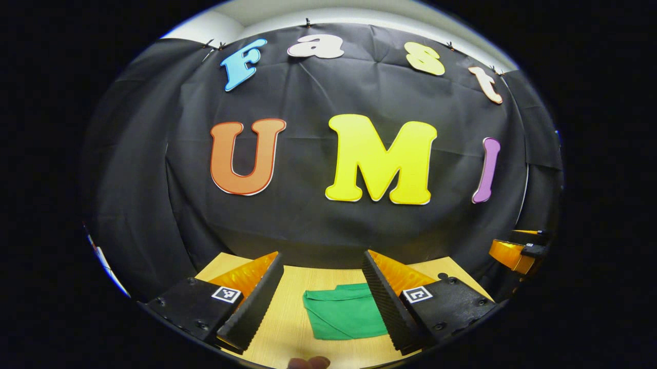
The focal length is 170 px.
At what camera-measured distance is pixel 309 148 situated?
0.509 meters

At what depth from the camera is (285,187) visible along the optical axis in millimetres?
520

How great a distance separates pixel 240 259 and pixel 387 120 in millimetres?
829

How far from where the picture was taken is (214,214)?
54.4 centimetres

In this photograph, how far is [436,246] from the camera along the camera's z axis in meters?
0.539

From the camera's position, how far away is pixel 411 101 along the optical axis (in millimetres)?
481

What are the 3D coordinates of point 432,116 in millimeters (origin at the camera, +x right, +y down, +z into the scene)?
(407, -311, 485)

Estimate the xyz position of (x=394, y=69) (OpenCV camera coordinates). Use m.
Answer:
(0.279, -0.552, 0.466)

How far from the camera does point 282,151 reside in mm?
513

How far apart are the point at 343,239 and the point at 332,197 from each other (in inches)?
6.61

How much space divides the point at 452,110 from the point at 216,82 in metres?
1.118

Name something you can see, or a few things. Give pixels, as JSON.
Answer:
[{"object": "folded green fabric shirt", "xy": [345, 318]}, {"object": "pale wood-grain table", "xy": [287, 328]}]

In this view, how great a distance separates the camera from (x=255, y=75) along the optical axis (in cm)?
50.0

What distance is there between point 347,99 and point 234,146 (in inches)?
17.82

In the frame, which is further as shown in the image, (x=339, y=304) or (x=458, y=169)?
(x=458, y=169)

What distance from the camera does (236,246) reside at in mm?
564
